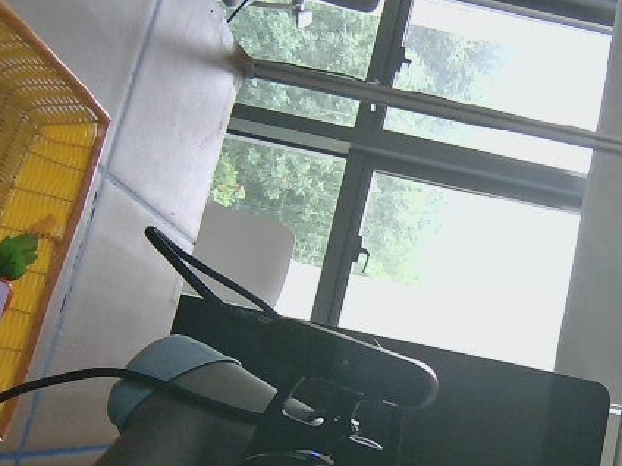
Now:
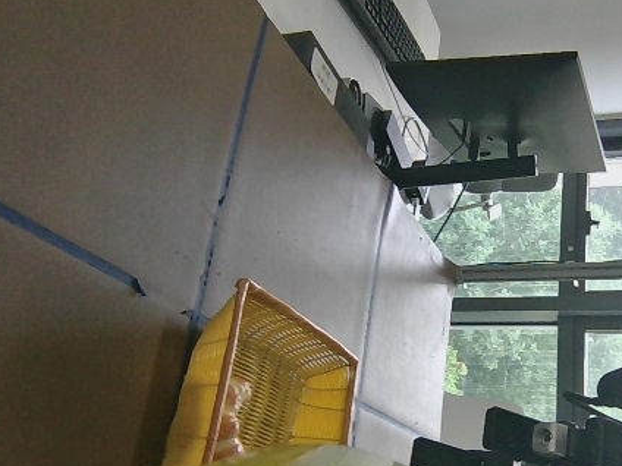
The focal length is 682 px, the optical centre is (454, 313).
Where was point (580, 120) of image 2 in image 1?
out of view
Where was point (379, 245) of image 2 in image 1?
[159, 0]
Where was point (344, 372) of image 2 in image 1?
[90, 129]
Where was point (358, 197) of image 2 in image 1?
out of view
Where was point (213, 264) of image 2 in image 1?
out of view
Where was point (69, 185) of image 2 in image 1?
out of view
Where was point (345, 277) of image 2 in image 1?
[109, 23]
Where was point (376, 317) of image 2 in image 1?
[142, 82]
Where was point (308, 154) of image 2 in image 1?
out of view
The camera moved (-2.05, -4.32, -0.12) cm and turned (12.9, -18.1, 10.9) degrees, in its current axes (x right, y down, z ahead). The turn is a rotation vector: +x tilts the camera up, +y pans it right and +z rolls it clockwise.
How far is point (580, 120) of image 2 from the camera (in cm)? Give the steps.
Match in image 1: out of view, so can't triangulate
Estimated depth ≈ 128.5 cm
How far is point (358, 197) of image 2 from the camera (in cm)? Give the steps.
Match in image 1: out of view, so can't triangulate
Estimated depth ≈ 110.6 cm
